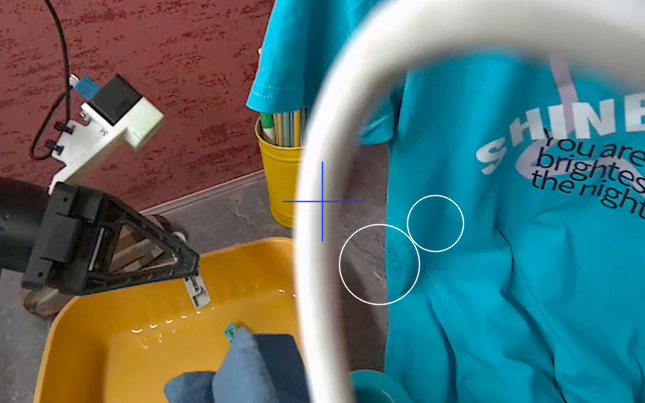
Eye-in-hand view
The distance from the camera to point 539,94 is 37.7 centimetres.
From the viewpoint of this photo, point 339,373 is 7.3 centimetres away.
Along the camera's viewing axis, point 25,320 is 60.9 centimetres out.
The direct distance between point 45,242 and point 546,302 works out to 39.0 centimetres.
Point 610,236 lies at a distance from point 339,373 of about 44.2 centimetres.
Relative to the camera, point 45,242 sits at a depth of 35.6 centimetres.
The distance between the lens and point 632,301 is 44.9 centimetres.
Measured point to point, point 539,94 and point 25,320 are 56.2 centimetres apart.
